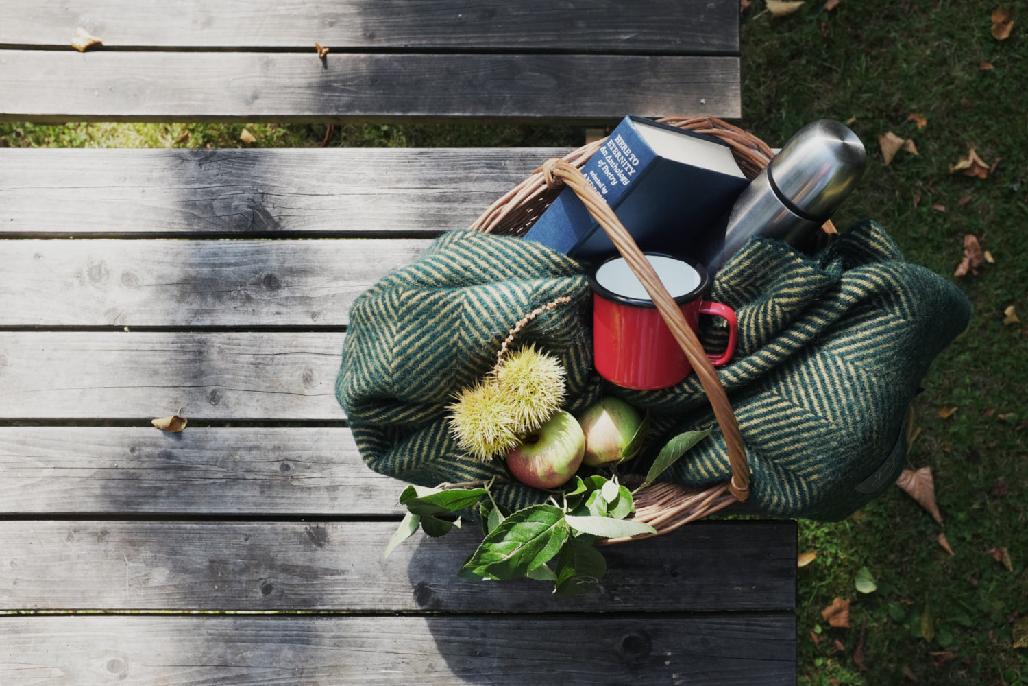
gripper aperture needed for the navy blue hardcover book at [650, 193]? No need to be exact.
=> 11 cm
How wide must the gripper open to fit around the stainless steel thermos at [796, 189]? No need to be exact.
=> 6 cm
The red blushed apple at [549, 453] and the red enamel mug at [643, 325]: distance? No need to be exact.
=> 12 cm
